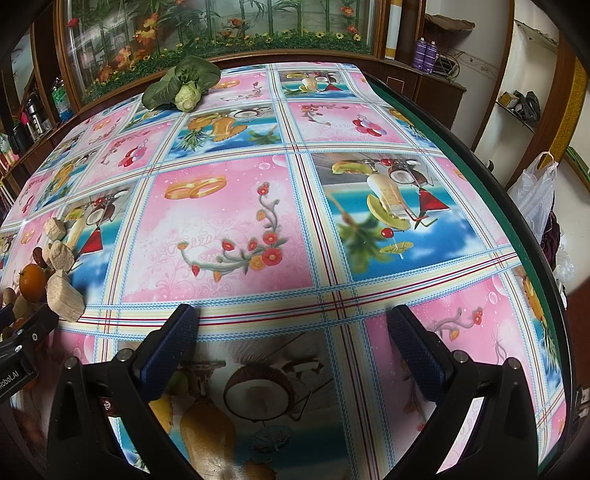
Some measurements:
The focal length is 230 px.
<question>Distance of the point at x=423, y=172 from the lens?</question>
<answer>7.5 inches.</answer>
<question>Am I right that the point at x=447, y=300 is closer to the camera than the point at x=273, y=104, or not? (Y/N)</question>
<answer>Y.</answer>
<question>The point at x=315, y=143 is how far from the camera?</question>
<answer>8.3 inches.</answer>
